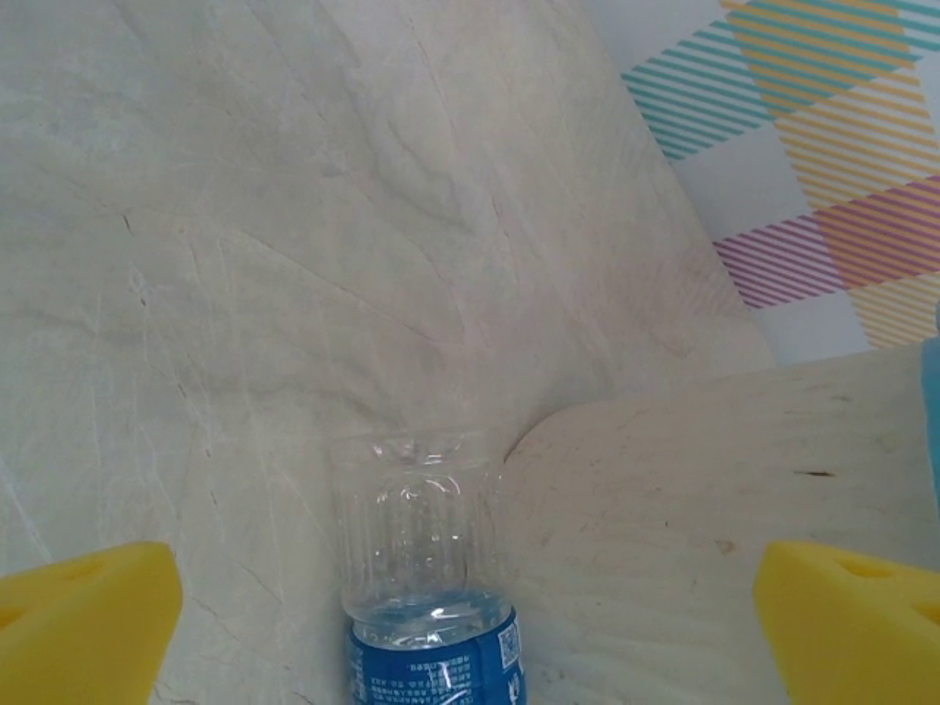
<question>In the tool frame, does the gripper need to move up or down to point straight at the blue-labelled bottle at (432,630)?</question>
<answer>down</answer>
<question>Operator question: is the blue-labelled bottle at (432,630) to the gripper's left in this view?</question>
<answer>yes</answer>
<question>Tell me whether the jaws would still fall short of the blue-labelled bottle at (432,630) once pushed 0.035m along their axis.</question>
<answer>yes</answer>
